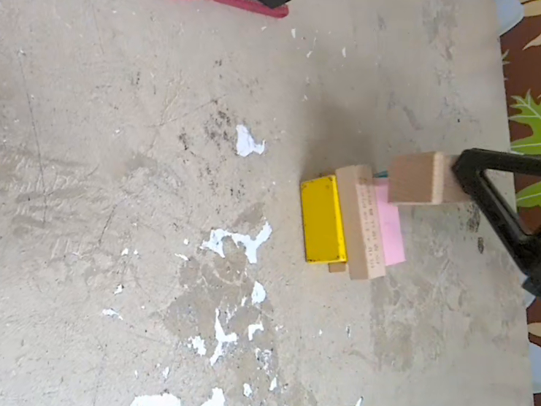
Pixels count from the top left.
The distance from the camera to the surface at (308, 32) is 44cm.
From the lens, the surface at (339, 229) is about 37cm away.
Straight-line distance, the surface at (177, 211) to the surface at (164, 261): 3cm.
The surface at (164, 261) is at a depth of 28cm.
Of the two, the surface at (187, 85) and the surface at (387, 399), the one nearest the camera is the surface at (187, 85).
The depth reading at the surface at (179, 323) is 28cm.
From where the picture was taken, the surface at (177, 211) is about 29cm away.
